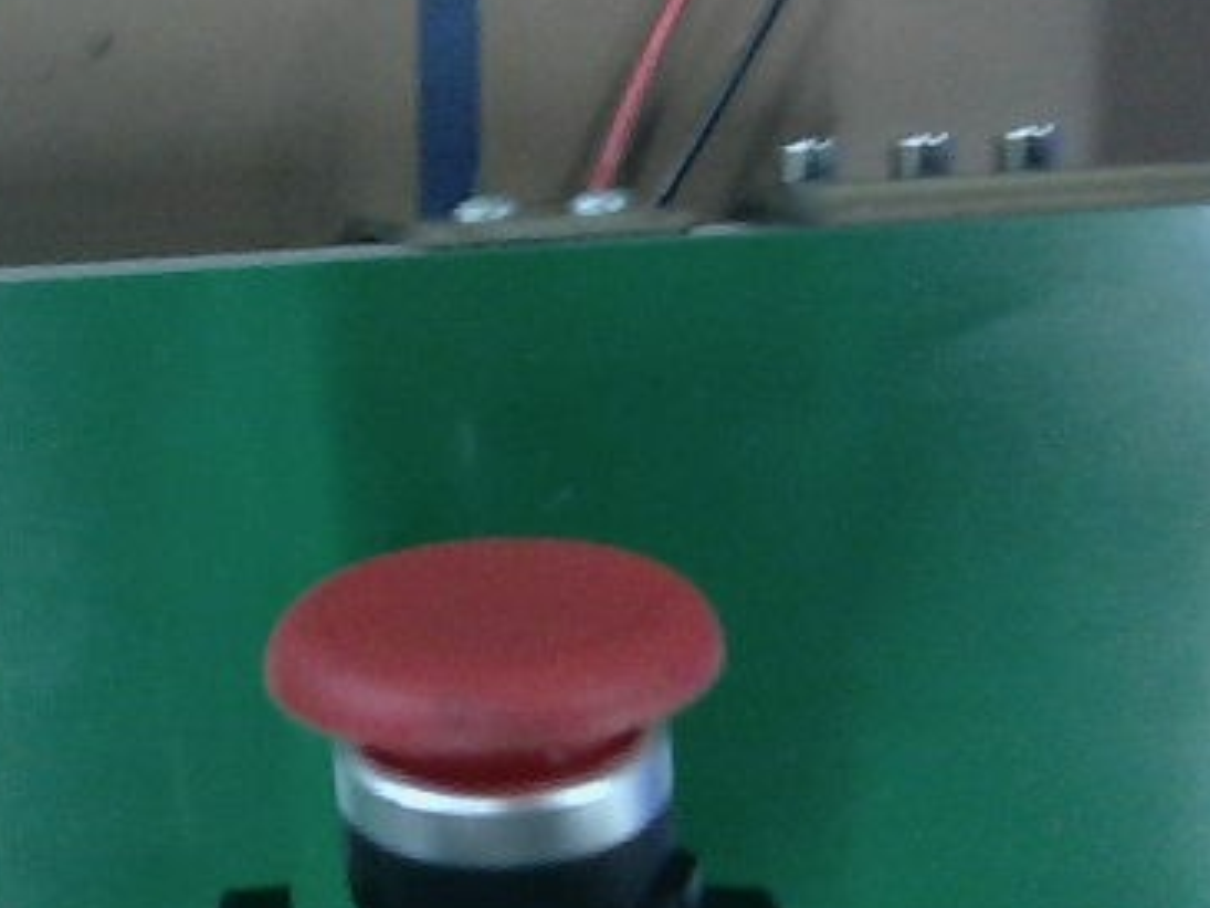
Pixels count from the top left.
How wide should I open the fingers to get around the red-capped button at (x=488, y=664)? Roughly is fine.
Answer:
0.04 m, roughly.
What's the distance from my viewpoint to the red-capped button at (x=488, y=664)? Roughly is fine.
Answer:
Approximately 0.14 m.
